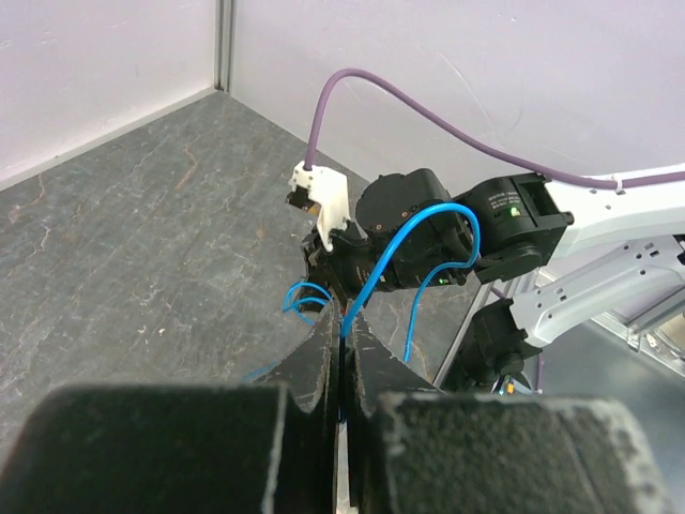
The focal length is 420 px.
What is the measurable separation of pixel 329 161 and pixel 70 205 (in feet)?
1.59

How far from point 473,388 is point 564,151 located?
16.33 inches

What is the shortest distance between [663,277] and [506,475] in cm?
52.0

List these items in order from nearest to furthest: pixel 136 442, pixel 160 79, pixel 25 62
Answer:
pixel 136 442 < pixel 25 62 < pixel 160 79

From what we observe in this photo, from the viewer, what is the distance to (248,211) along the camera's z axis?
29.08 inches

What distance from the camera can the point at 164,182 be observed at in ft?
2.40

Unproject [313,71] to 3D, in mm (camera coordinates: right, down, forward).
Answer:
(-73, -376, 841)

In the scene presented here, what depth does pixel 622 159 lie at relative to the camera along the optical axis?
2.156ft

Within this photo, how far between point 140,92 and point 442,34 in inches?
22.34

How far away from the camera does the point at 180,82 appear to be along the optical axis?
2.861 ft

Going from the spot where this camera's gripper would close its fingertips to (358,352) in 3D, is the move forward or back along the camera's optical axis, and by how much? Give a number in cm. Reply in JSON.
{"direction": "back", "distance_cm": 5.2}

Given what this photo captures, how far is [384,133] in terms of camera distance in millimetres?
837

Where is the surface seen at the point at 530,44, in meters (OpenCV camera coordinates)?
(0.274, -0.323, 0.628)

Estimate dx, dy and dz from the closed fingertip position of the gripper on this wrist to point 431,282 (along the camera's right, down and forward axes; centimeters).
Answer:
(7.7, 0.2, 23.2)

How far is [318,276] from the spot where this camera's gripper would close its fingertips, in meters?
0.28

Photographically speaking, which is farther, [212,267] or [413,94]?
[413,94]

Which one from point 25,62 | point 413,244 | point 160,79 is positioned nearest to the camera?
point 413,244

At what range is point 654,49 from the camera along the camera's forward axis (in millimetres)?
562

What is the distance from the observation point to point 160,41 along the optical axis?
0.78 metres

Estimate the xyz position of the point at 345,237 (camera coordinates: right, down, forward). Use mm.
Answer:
(-4, -20, 414)

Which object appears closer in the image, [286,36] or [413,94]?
[413,94]

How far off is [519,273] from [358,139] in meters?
0.59

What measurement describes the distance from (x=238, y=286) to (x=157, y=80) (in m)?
0.48

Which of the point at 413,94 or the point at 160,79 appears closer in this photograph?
the point at 413,94

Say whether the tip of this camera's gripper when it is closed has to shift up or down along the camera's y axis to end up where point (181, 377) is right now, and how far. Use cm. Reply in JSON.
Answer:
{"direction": "down", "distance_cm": 13.4}

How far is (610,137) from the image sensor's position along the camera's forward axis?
2.127 ft

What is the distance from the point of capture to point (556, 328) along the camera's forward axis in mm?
513
